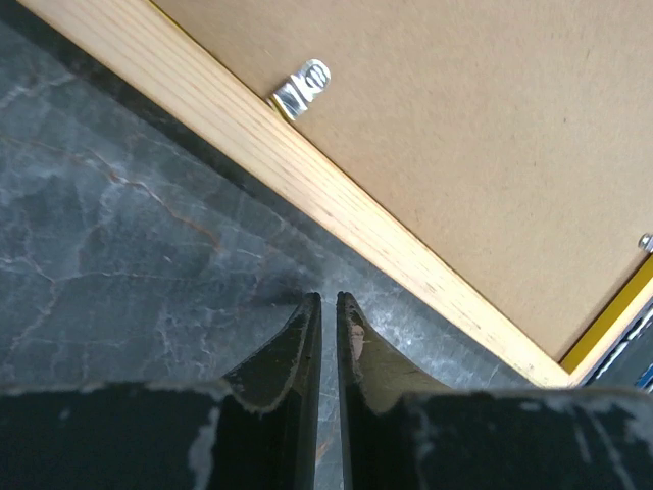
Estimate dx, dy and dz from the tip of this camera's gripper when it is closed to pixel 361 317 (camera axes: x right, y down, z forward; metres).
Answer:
(0.009, 0.000, -0.033)

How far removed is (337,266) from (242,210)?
0.135 feet

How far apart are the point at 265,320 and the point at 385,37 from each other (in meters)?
0.094

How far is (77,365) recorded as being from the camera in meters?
0.127

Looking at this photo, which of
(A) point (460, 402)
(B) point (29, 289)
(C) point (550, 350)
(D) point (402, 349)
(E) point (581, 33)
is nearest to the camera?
(A) point (460, 402)

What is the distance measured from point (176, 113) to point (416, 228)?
0.088m

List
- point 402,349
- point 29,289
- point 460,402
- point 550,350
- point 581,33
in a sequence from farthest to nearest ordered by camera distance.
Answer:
point 550,350
point 402,349
point 581,33
point 29,289
point 460,402

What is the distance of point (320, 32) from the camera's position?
4.31 inches

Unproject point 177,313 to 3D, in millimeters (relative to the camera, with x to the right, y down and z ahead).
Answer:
(-45, 21, 134)

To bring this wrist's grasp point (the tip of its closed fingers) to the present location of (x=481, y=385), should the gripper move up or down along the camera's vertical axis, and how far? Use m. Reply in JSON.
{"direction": "down", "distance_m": 0.054}

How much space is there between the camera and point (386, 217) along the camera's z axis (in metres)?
0.138

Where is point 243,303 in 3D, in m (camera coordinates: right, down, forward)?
(-0.027, 0.019, 0.143)

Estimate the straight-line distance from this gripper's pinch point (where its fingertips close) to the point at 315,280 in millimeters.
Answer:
8

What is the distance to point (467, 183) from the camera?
0.153 metres

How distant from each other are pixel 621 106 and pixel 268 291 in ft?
0.502

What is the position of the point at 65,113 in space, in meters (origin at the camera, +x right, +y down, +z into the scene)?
(-0.060, -0.030, 0.101)

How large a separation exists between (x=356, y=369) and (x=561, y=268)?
0.522 ft

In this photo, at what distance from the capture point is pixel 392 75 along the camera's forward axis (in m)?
0.122

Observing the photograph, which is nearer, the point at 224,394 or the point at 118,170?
the point at 224,394

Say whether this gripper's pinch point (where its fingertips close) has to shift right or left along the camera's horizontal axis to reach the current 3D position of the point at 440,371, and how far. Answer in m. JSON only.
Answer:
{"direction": "right", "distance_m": 0.053}

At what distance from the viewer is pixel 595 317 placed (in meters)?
0.239

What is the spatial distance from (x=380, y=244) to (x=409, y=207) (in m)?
0.018

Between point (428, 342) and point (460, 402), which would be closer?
point (460, 402)

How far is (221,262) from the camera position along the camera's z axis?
0.134 metres

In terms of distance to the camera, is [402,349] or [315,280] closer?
[315,280]

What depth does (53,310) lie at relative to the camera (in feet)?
0.388

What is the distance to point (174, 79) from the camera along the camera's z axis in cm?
9.3
